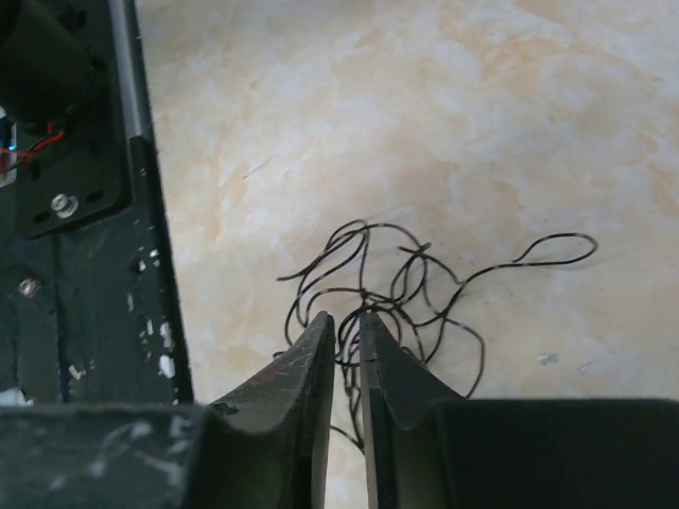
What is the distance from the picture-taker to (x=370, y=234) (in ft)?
0.765

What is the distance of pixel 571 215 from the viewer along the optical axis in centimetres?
21.0

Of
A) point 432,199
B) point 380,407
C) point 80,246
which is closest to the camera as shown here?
point 380,407

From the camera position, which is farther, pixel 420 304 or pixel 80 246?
pixel 80 246

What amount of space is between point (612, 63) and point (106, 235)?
0.960 feet

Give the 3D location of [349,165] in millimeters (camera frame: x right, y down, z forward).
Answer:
(6, -48, 249)

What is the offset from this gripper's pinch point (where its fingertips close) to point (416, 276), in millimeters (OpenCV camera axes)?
(34, -11, 71)

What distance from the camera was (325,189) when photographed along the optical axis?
248mm

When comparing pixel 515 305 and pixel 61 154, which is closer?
pixel 515 305

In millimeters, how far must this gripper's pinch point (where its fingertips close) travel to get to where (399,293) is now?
76

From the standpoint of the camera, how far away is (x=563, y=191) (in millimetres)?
215

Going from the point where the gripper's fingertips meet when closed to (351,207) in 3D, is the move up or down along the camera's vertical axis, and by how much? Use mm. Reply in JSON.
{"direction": "up", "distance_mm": 46}

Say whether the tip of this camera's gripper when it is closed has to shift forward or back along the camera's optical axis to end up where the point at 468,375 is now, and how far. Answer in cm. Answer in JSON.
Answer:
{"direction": "forward", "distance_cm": 5.1}

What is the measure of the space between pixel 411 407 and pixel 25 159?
311 mm

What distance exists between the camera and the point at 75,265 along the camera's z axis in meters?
0.269

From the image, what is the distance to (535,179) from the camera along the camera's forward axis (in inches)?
8.67

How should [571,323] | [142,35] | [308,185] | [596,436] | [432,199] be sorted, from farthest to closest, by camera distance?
[142,35], [308,185], [432,199], [571,323], [596,436]

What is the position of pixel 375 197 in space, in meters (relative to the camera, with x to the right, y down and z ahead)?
(0.019, -0.029, 0.239)

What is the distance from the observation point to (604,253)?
0.661 feet

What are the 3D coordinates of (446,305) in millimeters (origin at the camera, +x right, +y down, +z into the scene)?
(50, 24, 212)

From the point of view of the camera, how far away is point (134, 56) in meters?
0.315

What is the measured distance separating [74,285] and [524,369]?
24.2cm

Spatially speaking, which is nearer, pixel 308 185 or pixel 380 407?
pixel 380 407

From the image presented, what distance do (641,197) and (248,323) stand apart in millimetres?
198

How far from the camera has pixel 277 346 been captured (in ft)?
0.746

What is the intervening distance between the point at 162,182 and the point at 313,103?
10.1 centimetres

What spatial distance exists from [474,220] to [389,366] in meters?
0.143
